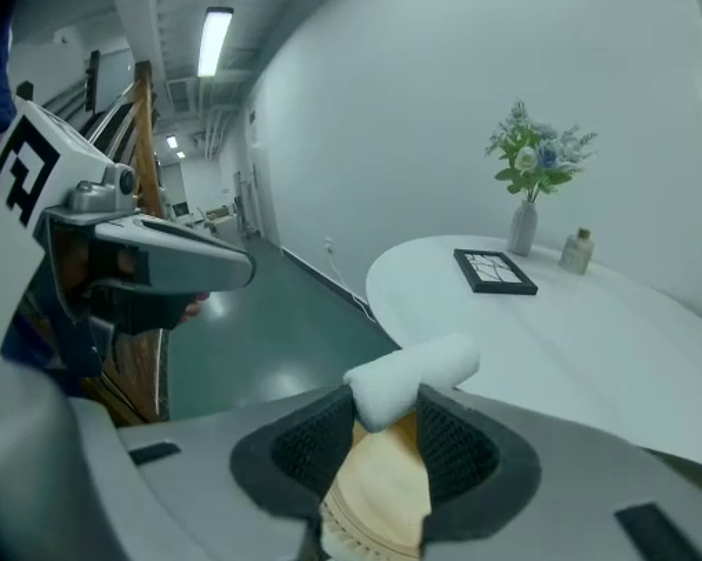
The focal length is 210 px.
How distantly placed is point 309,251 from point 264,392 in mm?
1243

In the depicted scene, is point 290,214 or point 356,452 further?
point 290,214

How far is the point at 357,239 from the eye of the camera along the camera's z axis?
4.041 feet

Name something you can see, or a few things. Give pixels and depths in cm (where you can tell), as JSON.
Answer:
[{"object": "roll", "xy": [414, 374], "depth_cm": 10.6}, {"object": "drawer", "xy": [379, 492]}]

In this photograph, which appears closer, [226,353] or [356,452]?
[356,452]

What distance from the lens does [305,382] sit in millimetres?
1017

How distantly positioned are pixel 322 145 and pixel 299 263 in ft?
4.06

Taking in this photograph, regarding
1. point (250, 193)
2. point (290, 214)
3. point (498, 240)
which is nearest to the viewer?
point (498, 240)

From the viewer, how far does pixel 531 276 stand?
309 mm

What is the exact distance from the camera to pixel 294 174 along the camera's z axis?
5.502 ft

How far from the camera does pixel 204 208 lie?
4165 mm

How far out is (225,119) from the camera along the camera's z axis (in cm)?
360.0

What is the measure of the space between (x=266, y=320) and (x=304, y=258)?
2.580 ft

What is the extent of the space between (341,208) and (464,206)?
800 millimetres

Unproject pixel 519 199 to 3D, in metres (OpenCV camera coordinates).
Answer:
(0.498, -0.255, 0.482)

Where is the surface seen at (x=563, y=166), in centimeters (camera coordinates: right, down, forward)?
(34.7, -20.2, 21.6)

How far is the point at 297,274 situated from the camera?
6.804 feet

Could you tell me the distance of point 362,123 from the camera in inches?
35.40
